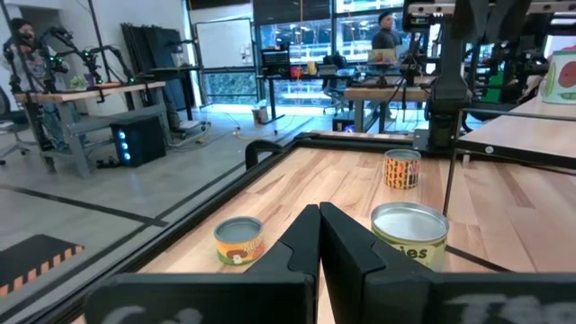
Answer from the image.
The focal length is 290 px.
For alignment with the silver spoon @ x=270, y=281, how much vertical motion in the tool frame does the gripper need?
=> This photo doesn't show any silver spoon.
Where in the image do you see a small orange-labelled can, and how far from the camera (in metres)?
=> x=239, y=242, 0.356 m
